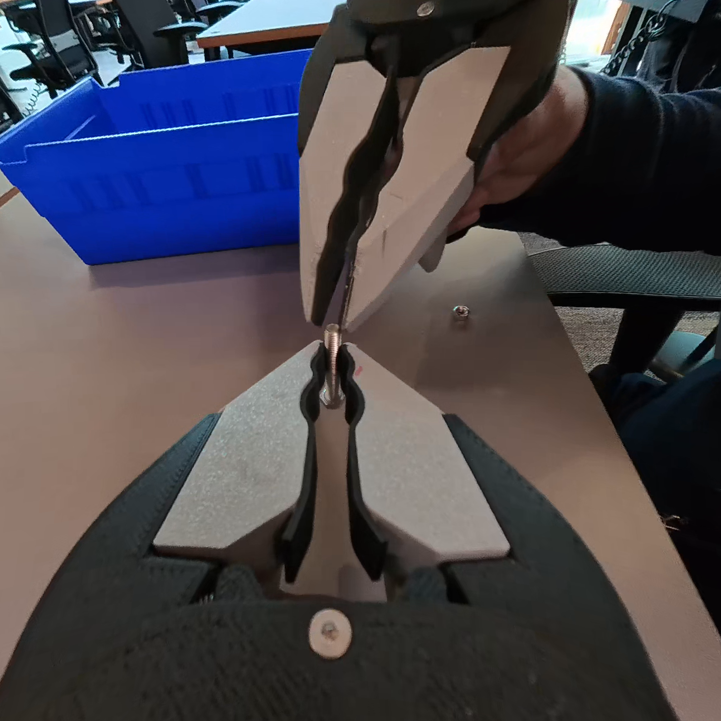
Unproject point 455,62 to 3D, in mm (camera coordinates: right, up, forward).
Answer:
(30, 98, 130)

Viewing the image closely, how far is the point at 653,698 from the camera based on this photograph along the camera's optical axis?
0.157 ft

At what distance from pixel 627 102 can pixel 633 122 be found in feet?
0.036

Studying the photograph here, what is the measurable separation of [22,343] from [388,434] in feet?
1.052

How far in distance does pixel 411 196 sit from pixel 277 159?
202 millimetres

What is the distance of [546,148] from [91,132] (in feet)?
1.415

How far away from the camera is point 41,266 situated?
33.4 cm

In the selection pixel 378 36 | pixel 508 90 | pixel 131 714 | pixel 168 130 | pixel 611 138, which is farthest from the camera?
pixel 168 130

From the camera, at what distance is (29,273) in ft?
1.076

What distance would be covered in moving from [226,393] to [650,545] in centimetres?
22.8

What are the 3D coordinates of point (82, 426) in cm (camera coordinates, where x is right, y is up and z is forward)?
(-17.4, -4.1, 21.1)

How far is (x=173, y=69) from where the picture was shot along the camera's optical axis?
0.387 meters

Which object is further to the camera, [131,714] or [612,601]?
[612,601]

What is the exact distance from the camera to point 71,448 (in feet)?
0.657

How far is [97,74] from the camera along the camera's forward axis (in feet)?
10.234

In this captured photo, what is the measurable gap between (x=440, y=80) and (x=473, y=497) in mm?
133

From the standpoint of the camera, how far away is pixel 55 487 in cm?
18.4

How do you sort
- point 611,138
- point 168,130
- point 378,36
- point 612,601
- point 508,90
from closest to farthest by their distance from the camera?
point 612,601 < point 508,90 < point 378,36 < point 611,138 < point 168,130

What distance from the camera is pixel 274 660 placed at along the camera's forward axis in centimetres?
4.4

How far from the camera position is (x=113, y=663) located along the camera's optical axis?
0.042 metres

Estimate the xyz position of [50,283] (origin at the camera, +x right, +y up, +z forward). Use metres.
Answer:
(-0.285, 0.068, 0.315)

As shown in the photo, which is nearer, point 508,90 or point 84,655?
point 84,655

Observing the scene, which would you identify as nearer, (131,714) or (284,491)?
(131,714)
